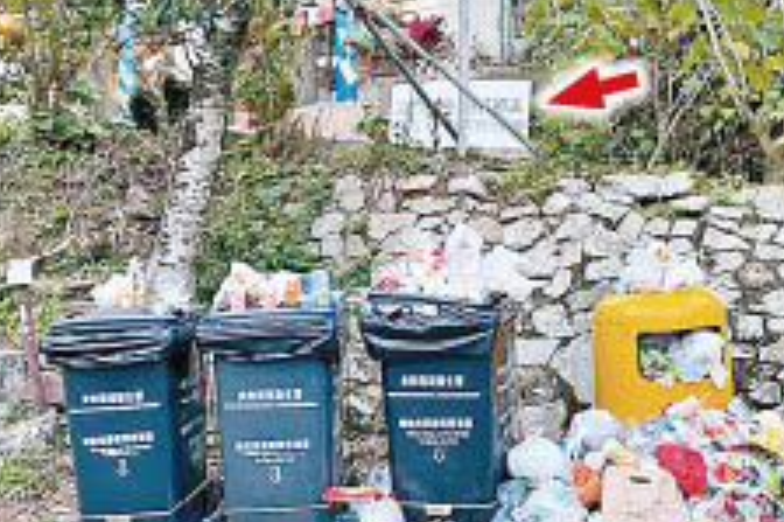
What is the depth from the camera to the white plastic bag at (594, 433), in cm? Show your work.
Edges: (566, 435), (626, 435)
Physical size across the view ~ 26.3 cm
Apparent size = 626 - 566 = 60 px
Focal length ~ 1060 px
Distance from the camera = focal length * physical size / apparent size = 1060 * 26.3 / 60 = 464.6 cm
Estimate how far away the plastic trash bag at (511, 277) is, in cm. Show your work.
Edges: (508, 249), (508, 298)
Physical size across the view ~ 21.4 cm
Apparent size = 298 - 249 = 49 px
Distance from the camera = focal length * physical size / apparent size = 1060 * 21.4 / 49 = 462.9 cm
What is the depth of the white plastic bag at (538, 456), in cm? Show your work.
Edges: (506, 459), (570, 459)
Physical size across the view ~ 27.4 cm
Apparent size = 570 - 506 = 64 px
Distance from the camera = focal length * physical size / apparent size = 1060 * 27.4 / 64 = 453.8 cm
